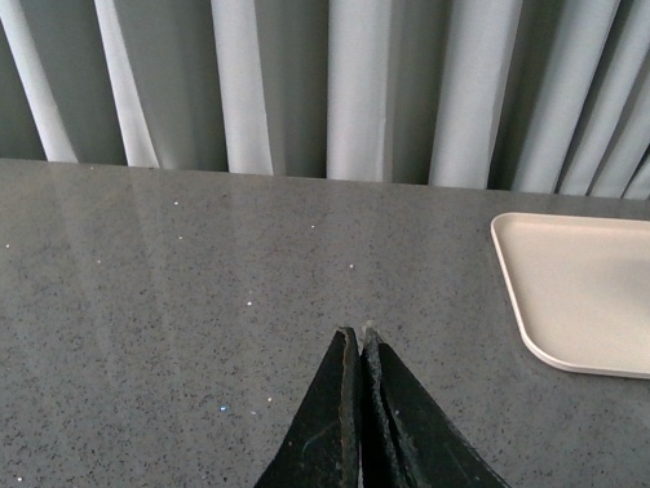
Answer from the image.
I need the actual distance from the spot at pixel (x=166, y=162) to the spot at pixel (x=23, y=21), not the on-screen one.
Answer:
around 21.9 centimeters
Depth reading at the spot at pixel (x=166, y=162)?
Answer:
around 66.1 centimeters
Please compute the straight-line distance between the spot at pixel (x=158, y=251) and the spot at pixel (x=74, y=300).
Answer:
around 9.6 centimeters
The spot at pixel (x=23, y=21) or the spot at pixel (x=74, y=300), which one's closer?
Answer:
the spot at pixel (x=74, y=300)
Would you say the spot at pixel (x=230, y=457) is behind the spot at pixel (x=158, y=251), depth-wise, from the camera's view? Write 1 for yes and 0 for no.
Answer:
0
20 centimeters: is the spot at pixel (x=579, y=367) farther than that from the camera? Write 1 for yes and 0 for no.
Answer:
1
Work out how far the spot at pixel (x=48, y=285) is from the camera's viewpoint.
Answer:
around 47.0 centimeters
